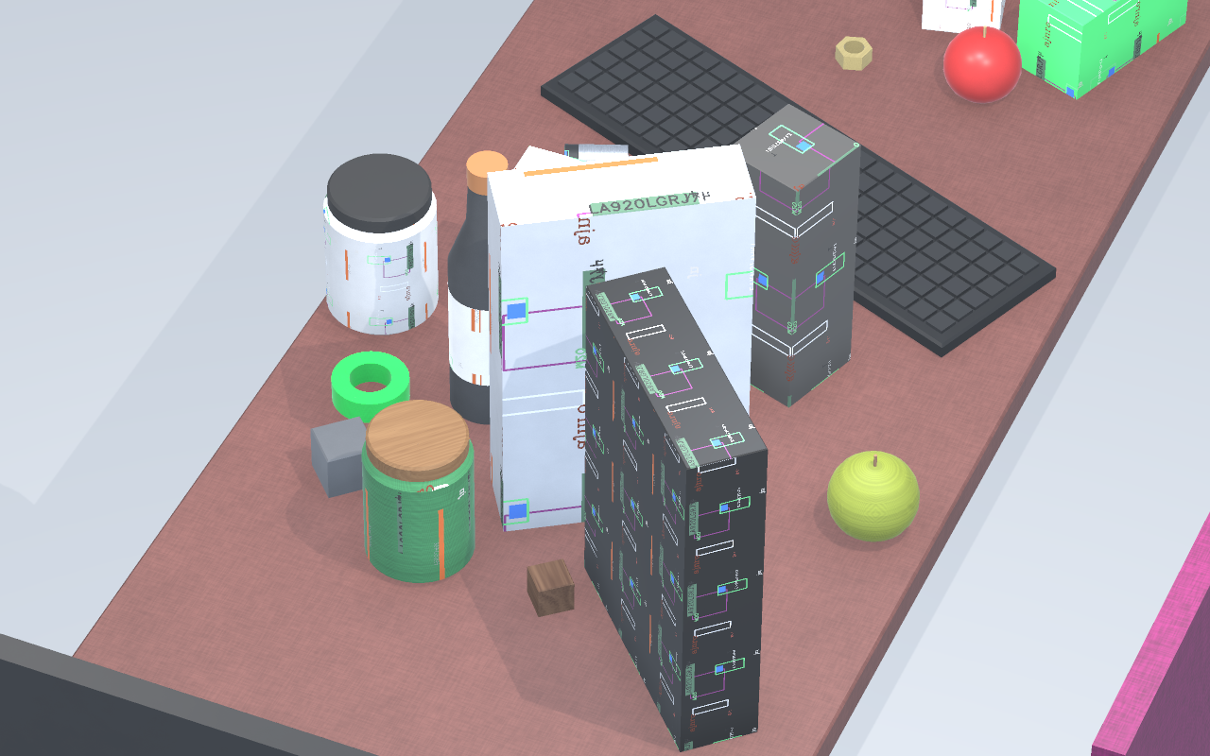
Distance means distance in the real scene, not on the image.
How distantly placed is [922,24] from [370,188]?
1.840 feet

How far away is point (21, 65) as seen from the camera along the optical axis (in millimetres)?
5473

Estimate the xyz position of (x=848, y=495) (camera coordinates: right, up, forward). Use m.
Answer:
(0.177, -0.085, 4.007)

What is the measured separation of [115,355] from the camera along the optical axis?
5162mm

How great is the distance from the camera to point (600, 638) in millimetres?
3970

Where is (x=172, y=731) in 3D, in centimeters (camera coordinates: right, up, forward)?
(-27.2, -22.2, 347.3)

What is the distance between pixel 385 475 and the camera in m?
3.945

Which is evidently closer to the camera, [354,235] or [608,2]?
[354,235]

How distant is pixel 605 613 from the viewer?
3988mm

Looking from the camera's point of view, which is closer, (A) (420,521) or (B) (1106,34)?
(A) (420,521)

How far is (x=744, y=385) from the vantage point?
13.096 feet

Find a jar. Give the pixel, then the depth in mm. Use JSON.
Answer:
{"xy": [381, 244], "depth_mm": 4135}

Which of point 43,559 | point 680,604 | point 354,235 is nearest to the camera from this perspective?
point 680,604

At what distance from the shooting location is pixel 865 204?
14.089 feet

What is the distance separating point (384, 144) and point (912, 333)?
1.286 meters

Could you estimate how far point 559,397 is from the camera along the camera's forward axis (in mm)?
3967

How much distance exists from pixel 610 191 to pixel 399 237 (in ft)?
1.010

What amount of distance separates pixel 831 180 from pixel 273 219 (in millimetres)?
1361
